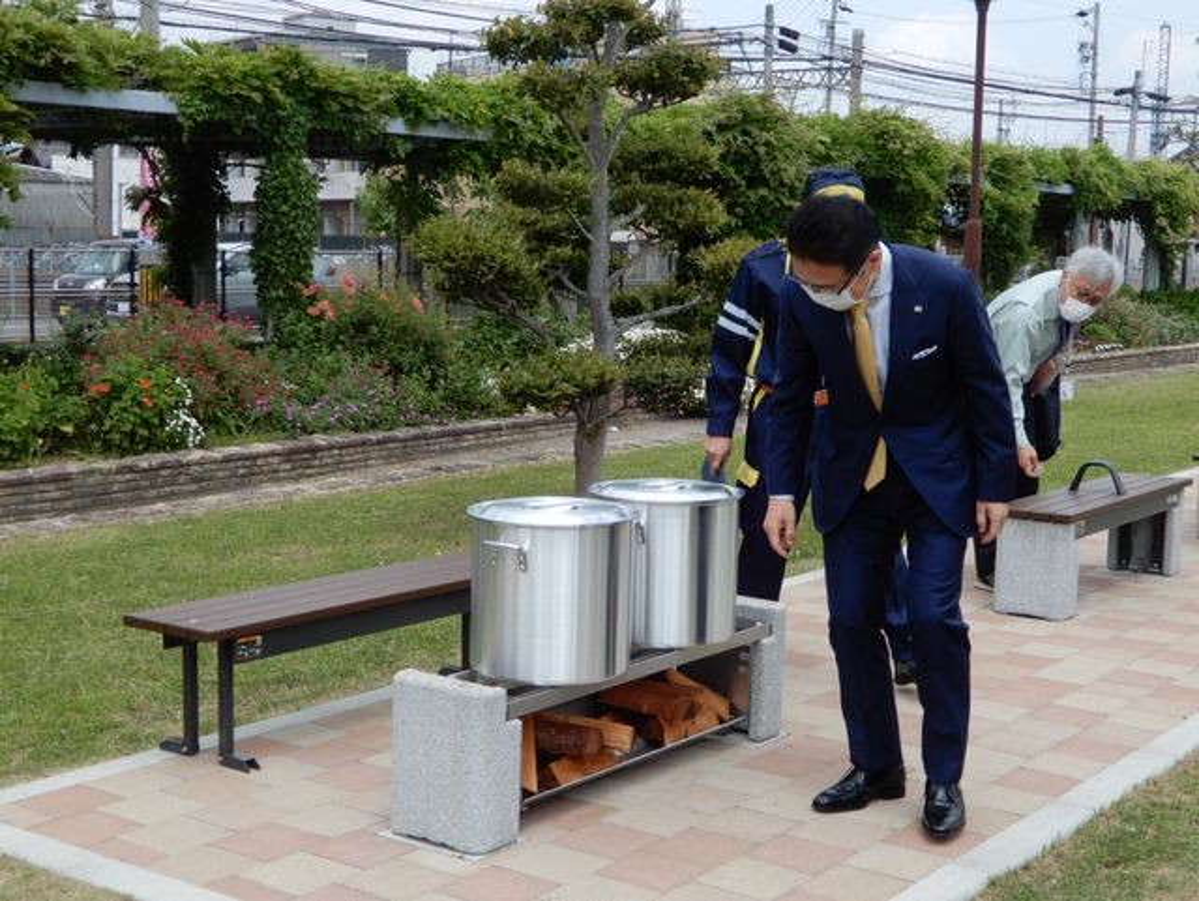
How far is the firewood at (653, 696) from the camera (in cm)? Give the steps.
Edge pixels: (601, 692), (695, 711)
Actual span: about 33.2 cm
Span in pixels = sqrt((695 - 601)^2 + (711 - 692)^2) = 96 px
Focal length: about 1620 px
Distance from the camera = focal length * actual span / span in pixels = 1620 * 33.2 / 96 = 560.3 cm
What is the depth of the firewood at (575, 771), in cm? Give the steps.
Edge pixels: (540, 782), (615, 755)
Actual span: about 25.8 cm
Span in pixels = sqrt((615 - 540)^2 + (782 - 755)^2) = 80 px
Distance from the camera = focal length * actual span / span in pixels = 1620 * 25.8 / 80 = 522.5 cm
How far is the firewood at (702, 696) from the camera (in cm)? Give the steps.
Edge pixels: (671, 669), (731, 717)
Actual span: about 27.4 cm
Span in pixels = sqrt((731 - 671)^2 + (717 - 669)^2) = 77 px
Distance from the camera = focal length * actual span / span in pixels = 1620 * 27.4 / 77 = 576.5 cm
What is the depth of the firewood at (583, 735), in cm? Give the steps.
Edge pixels: (533, 732), (634, 740)
Actual span: about 33.5 cm
Span in pixels = sqrt((634 - 533)^2 + (740 - 732)^2) = 101 px
Distance from the camera = focal length * actual span / span in pixels = 1620 * 33.5 / 101 = 537.3 cm
